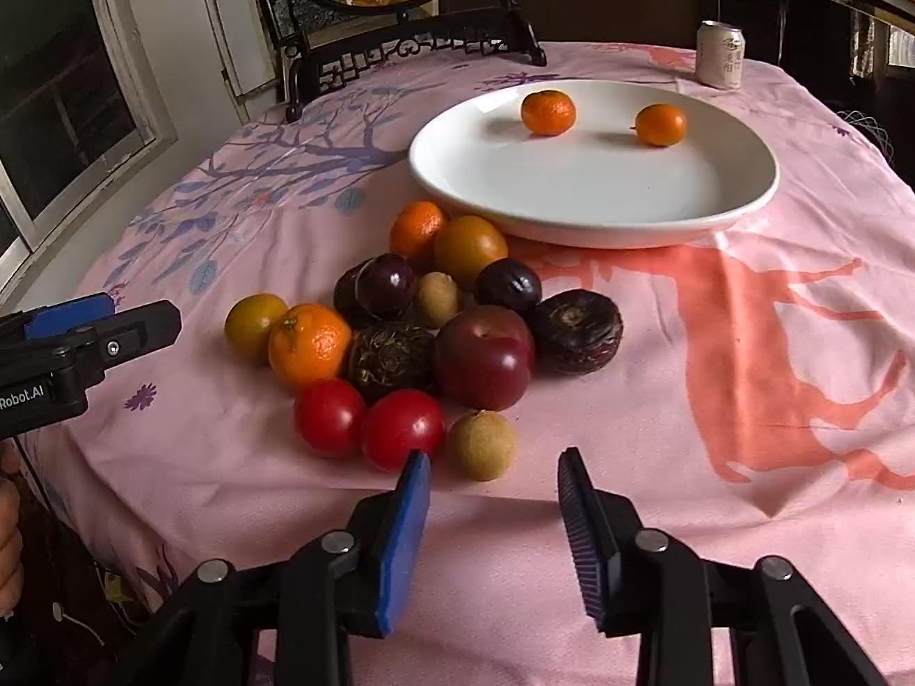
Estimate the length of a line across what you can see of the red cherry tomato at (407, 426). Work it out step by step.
Physical size ≈ 3.1 cm
Edge pixels: (361, 443), (442, 414)
Size in pixels = √((442 - 361)² + (443 - 414)²) = 86 px
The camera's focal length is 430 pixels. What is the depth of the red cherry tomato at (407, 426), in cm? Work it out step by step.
Depth = focal length · physical size / size in pixels = 430 · 3.1 / 86 = 15.5 cm
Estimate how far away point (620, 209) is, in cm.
24.1
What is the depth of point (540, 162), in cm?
28.9
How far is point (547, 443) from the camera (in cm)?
15.9
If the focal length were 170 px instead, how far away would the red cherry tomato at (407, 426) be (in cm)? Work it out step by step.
Depth = focal length · physical size / size in pixels = 170 · 3.1 / 86 = 6.1 cm
